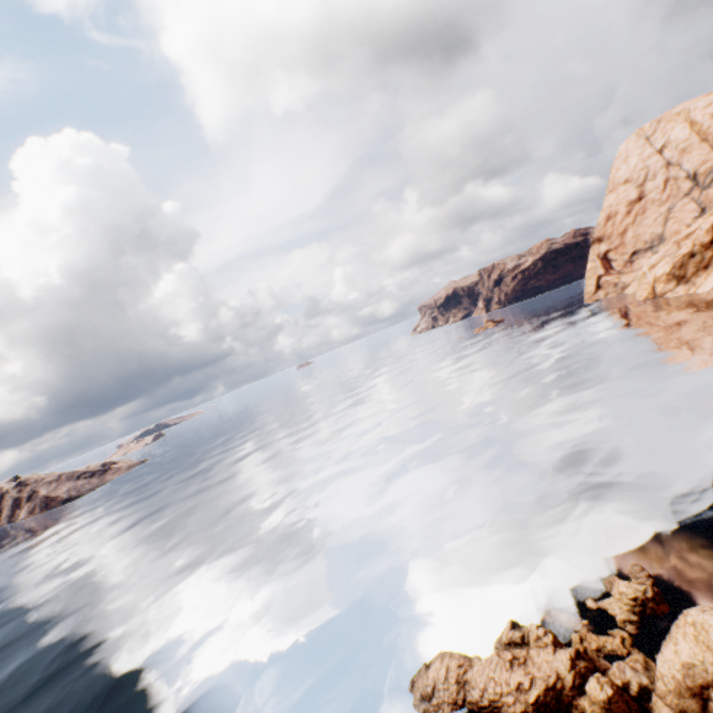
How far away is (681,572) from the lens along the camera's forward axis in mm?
15968

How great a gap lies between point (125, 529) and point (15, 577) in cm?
1421

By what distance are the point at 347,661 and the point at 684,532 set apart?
14.7 meters

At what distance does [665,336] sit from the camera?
4646cm

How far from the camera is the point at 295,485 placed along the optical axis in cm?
4728

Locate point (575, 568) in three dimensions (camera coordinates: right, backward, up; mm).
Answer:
(9089, -18403, -8833)

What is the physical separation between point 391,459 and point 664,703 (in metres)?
32.1

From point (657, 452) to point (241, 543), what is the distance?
30.2 m

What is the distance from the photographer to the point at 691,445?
24.1m

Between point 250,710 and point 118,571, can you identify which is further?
point 118,571

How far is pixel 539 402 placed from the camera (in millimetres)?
41656

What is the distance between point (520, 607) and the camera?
17486 millimetres

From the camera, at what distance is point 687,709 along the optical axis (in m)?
10.7

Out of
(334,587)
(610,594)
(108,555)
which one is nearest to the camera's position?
(610,594)

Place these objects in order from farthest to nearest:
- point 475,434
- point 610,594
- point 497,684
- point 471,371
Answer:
point 471,371
point 475,434
point 610,594
point 497,684

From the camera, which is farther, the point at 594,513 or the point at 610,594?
the point at 594,513

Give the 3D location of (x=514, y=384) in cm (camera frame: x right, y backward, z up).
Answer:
(1792, -5185, -333)

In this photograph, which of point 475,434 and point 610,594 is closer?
point 610,594

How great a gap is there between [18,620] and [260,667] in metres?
34.2

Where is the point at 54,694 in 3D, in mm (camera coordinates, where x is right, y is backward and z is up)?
(-17020, -25393, -19180)

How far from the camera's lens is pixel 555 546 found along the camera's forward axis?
2034 cm

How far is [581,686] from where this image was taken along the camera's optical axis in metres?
13.0

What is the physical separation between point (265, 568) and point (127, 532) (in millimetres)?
35356
